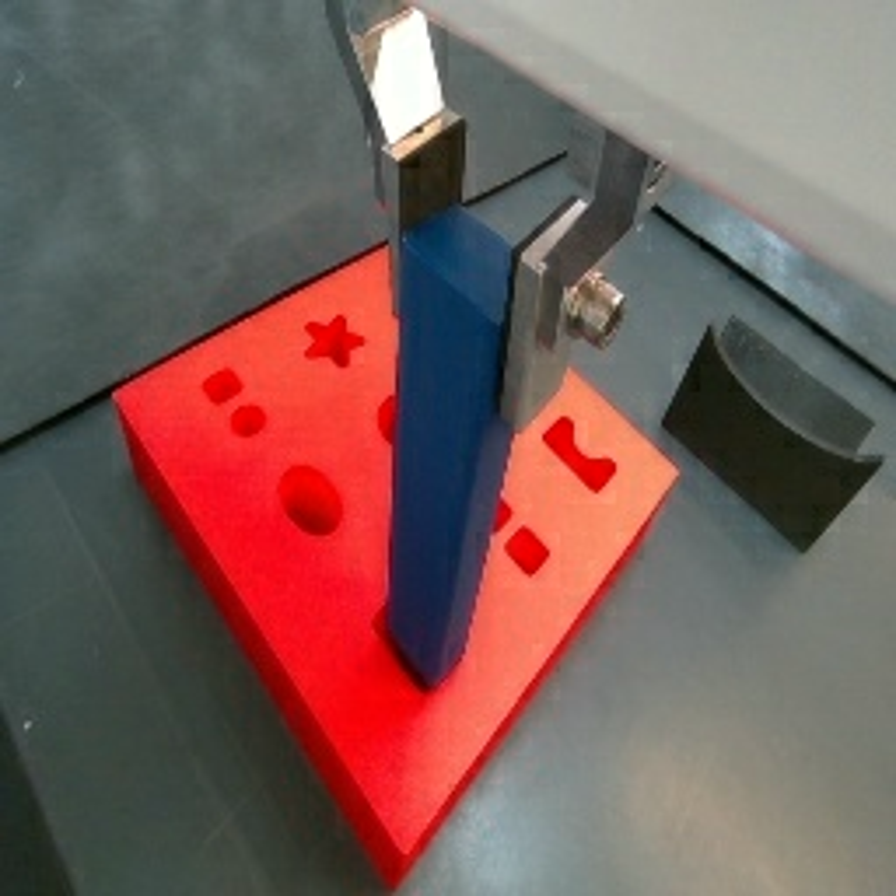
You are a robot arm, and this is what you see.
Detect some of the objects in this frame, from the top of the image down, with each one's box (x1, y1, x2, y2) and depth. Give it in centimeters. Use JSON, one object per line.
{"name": "red shape sorting board", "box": [116, 252, 676, 886], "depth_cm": 28.8}
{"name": "black curved block", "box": [662, 318, 882, 550], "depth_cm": 36.4}

